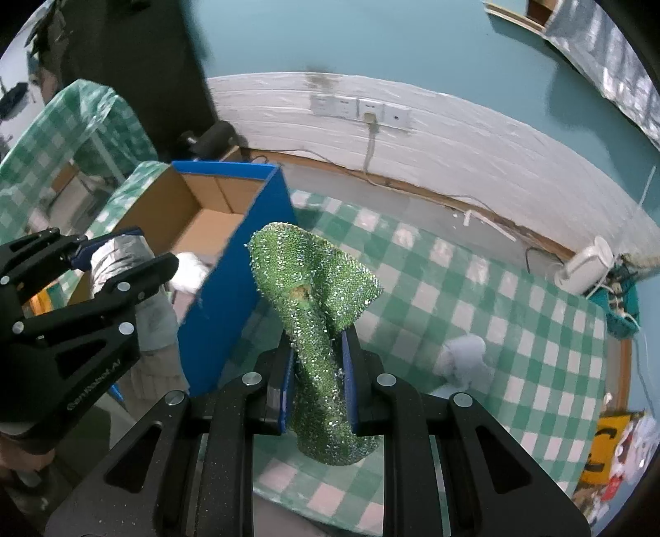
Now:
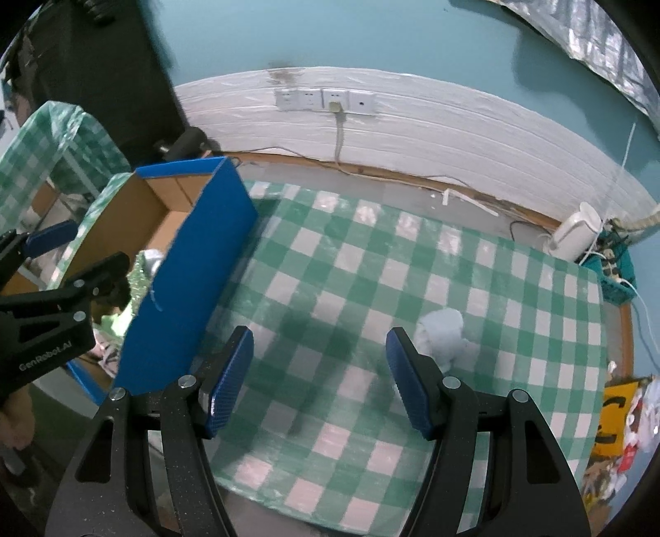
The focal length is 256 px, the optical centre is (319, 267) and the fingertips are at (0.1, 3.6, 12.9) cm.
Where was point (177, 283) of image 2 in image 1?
[222, 290]
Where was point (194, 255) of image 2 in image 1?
[240, 262]
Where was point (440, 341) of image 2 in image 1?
[463, 365]
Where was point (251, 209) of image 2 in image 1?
[292, 218]
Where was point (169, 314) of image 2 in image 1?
[213, 322]
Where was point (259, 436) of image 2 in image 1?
[288, 442]
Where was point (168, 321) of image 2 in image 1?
[210, 328]
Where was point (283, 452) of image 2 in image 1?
[310, 457]
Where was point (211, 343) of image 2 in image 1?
[246, 349]
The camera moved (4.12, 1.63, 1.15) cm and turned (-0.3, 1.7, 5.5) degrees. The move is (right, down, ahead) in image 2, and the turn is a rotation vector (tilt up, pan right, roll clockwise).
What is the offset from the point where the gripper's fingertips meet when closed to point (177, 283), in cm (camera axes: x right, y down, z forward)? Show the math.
In image 1: (222, 290)
Lens distortion: too large to triangulate
Depth ≈ 22.7 cm
Right of the camera ≈ -14.2 cm
Down from the camera ≈ 1.6 cm
Offset = (right, down, depth) − fingertips = (-14.2, 1.6, 22.7) − (0.1, 3.6, 12.9) = (-14.3, -2.0, 9.8) cm
Is that point where the fingertips would close? no
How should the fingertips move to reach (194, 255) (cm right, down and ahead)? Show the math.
In image 1: (240, 262)
Lens distortion: too large to triangulate
Depth ≈ 24.7 cm
Right of the camera ≈ -13.2 cm
Down from the camera ≈ -1.3 cm
Offset = (right, down, depth) − fingertips = (-13.2, -1.3, 24.7) − (0.1, 3.6, 12.9) = (-13.3, -4.9, 11.8) cm
Is that point where the fingertips would close? no
